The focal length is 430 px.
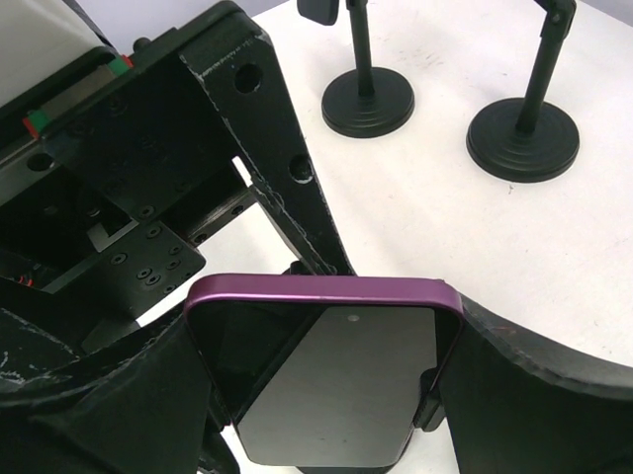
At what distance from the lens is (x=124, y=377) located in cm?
7.7

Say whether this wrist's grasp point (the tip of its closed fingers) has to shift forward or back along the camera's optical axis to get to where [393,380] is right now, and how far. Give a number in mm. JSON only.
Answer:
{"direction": "back", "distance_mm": 20}

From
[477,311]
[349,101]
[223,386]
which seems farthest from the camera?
[349,101]

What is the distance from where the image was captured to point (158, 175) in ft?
0.454

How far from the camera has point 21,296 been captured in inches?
4.94

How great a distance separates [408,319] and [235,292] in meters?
0.044

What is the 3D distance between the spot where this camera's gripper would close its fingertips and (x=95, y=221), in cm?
8.4

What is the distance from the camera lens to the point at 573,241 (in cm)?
38.3

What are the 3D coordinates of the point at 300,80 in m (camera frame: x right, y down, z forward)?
(-0.021, -0.210, 0.574)

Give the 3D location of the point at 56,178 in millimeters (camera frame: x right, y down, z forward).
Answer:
(-80, -18, 134)

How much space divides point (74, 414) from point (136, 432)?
0.023 m

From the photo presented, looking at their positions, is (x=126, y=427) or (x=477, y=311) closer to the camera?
(x=126, y=427)

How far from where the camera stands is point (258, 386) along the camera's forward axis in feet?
0.430

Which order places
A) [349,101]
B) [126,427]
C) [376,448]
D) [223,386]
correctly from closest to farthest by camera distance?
[126,427] → [223,386] → [376,448] → [349,101]

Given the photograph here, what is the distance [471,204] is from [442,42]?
0.271 metres

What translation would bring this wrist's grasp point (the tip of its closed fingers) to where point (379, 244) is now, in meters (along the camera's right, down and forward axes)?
(0.058, -0.012, 0.268)

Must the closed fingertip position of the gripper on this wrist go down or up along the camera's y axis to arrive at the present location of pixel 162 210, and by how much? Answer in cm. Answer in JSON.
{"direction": "up", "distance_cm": 2.8}

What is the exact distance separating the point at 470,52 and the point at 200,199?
50.2 centimetres

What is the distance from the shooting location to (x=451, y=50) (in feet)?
1.823

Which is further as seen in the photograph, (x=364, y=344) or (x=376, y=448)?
(x=376, y=448)

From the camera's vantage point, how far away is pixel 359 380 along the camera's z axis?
12.9 centimetres

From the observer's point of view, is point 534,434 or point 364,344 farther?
point 364,344

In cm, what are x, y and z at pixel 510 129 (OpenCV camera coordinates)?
(20.6, -11.4, 44.5)

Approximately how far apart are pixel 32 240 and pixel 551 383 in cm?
15.2

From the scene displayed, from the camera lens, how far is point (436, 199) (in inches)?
17.08

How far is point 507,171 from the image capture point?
426 millimetres
